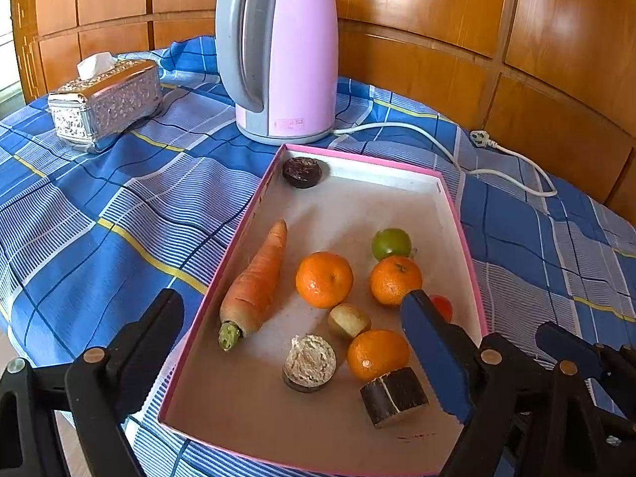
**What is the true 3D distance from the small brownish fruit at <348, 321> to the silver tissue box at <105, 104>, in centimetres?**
Looks like 41.5 centimetres.

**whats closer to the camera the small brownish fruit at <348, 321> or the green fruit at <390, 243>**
The small brownish fruit is in front.

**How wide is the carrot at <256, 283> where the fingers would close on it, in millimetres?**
Approximately 28 millimetres.

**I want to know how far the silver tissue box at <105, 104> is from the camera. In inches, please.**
The silver tissue box at <105, 104> sits about 14.3 inches away.

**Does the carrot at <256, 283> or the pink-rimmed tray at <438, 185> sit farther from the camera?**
The pink-rimmed tray, it's more distant.

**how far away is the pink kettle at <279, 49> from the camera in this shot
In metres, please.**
I'd estimate 0.318 metres.

